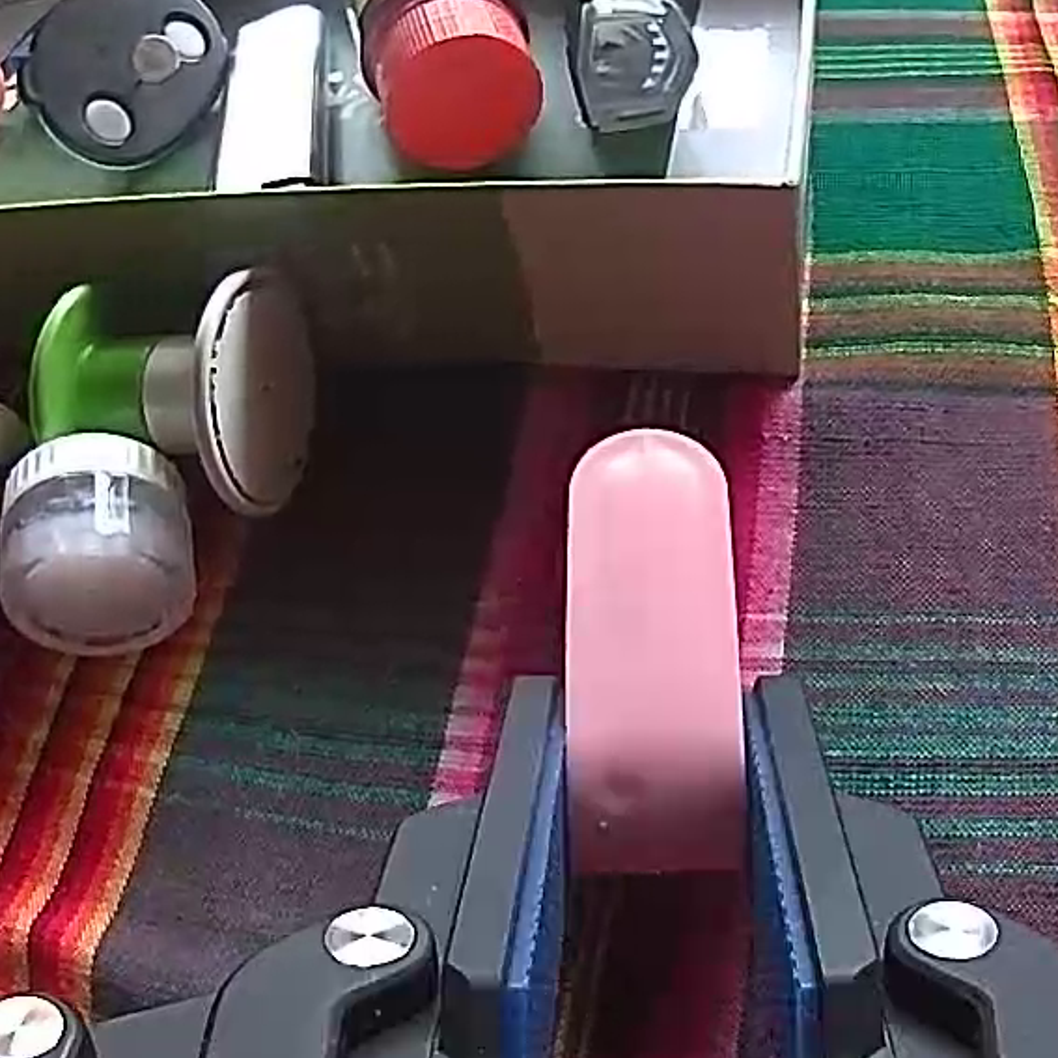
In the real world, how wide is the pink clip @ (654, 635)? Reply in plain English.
Close to 1.7 cm.
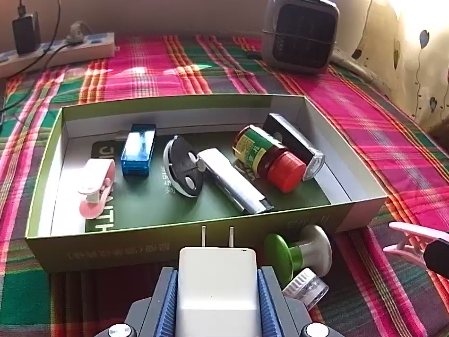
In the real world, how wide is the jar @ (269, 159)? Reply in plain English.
Close to 3.1 cm.
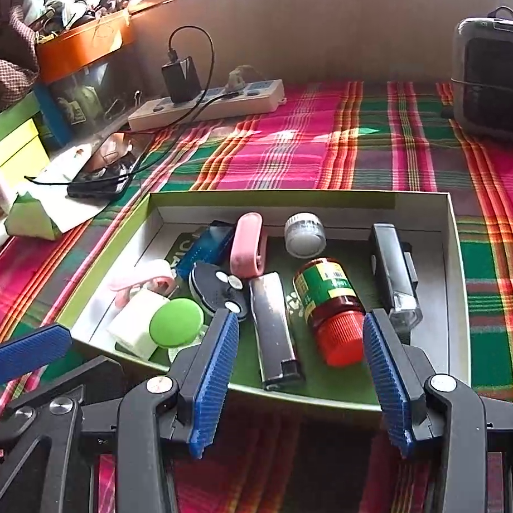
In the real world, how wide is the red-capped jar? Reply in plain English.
Close to 2.9 cm.
